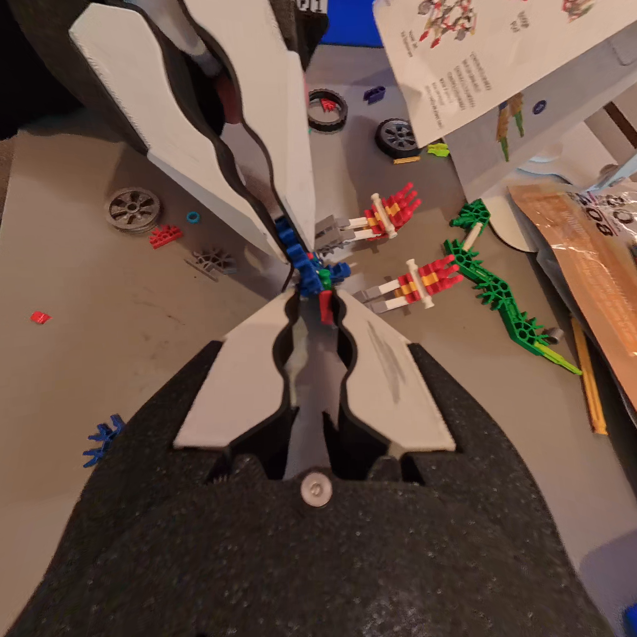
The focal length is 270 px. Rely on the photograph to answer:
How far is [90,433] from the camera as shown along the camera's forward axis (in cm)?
15.3

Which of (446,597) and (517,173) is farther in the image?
(517,173)

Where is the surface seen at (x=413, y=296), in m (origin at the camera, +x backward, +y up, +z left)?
(-0.147, 0.012, -0.053)

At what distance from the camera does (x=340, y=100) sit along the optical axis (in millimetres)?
255

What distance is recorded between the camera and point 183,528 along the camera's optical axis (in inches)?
1.81

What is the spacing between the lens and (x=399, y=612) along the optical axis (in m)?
0.038

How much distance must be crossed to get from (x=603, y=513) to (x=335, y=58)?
44.8cm

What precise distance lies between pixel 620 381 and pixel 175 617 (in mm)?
252

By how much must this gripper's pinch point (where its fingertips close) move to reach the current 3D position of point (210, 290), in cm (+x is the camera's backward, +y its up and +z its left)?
(-3.7, 0.5, 7.7)

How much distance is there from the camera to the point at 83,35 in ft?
0.291

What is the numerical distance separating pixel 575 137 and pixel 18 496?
1.717ft

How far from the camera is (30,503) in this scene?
0.140 m

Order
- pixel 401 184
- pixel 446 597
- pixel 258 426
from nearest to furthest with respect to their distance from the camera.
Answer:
pixel 446 597 → pixel 258 426 → pixel 401 184

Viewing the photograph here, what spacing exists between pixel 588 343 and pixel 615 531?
0.389ft

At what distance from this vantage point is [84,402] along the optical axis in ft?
0.520

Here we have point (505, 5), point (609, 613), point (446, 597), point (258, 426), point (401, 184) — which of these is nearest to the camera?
point (446, 597)

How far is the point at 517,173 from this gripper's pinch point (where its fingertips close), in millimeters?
243

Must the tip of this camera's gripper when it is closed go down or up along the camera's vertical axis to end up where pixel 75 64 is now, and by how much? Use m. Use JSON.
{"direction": "up", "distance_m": 0.072}

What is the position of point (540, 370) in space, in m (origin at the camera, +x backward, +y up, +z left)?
(-0.191, -0.037, -0.159)

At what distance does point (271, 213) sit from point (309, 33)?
11.5 centimetres

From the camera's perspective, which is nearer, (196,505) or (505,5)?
(196,505)

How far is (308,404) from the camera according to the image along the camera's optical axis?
0.558 feet

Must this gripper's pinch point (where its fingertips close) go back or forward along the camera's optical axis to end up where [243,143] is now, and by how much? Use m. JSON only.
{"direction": "forward", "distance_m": 0.086}

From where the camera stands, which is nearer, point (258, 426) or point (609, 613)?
point (258, 426)

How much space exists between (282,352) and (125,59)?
0.113 meters

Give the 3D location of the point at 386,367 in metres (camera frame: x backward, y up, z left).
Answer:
(-0.086, -0.016, -0.022)

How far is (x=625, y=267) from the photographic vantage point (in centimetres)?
21.2
